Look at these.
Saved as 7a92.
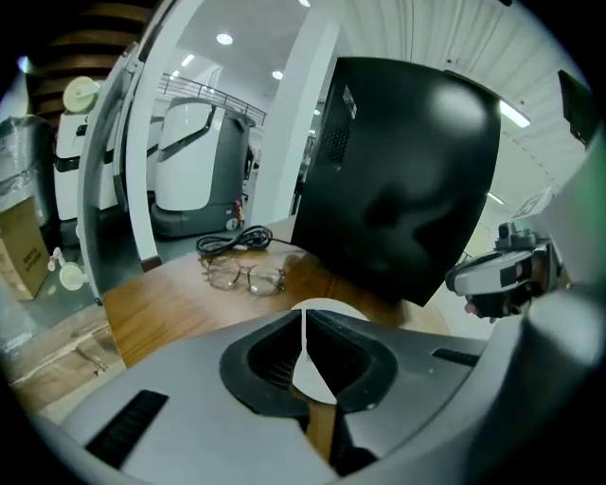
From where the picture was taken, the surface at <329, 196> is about forty centimetres away.
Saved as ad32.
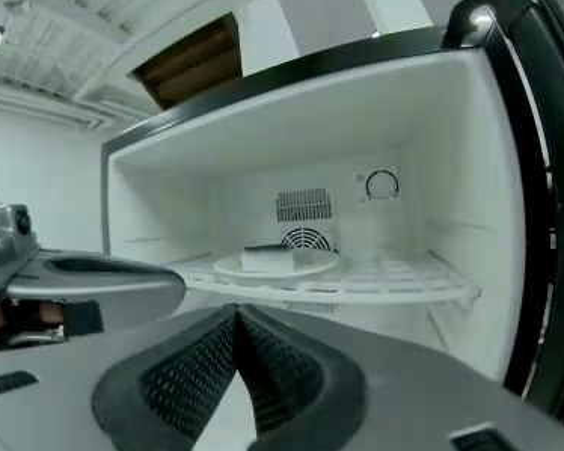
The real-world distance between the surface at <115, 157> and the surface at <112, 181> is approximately five centimetres.
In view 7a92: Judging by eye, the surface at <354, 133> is thirty-one centimetres from the camera.
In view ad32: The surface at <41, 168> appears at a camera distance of two hundred eighty centimetres.
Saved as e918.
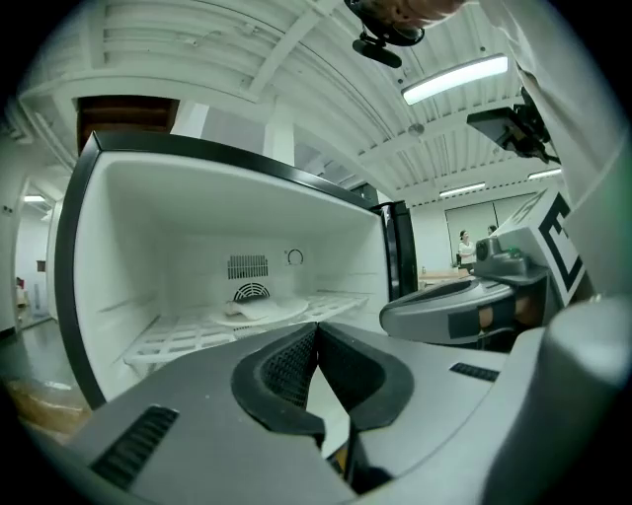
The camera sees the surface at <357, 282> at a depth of forty-two centimetres.
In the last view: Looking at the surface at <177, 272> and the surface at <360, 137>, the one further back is the surface at <360, 137>.
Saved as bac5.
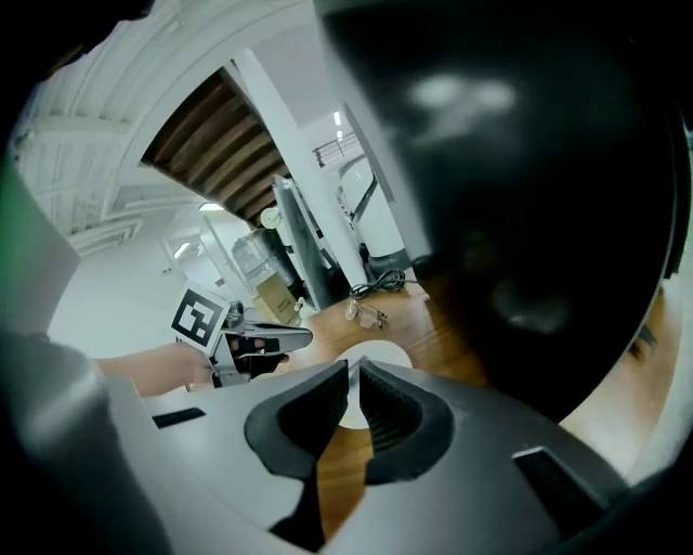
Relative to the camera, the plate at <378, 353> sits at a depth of forty centimetres.
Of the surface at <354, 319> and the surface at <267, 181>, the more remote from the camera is the surface at <267, 181>.
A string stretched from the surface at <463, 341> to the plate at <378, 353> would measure twenty-one centimetres.
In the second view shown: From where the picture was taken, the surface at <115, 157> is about thirty-three centimetres away.
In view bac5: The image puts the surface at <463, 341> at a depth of thirty centimetres.
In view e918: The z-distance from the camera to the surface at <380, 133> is two hundred sixty-two centimetres.
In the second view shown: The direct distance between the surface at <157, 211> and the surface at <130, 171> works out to ten centimetres.
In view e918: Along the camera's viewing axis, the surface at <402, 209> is thirty-six centimetres out.
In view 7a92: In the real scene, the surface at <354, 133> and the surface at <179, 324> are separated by sixty-two centimetres, point to point.
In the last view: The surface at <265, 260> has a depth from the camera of two hundred seventy-seven centimetres.
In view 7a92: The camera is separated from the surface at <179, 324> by twenty-three centimetres.
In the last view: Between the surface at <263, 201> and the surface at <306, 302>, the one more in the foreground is the surface at <306, 302>.
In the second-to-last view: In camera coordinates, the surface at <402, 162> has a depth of three hundred fifty-nine centimetres.
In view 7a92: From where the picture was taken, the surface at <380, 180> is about thirty-three centimetres away.
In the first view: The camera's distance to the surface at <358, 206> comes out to thirty-seven centimetres.
